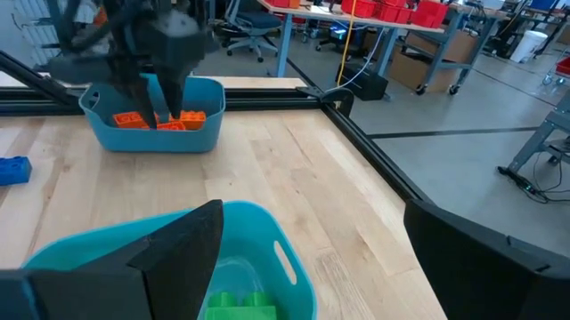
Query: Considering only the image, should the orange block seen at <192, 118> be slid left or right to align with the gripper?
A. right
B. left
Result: A
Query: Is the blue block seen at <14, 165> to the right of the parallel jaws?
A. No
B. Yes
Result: A
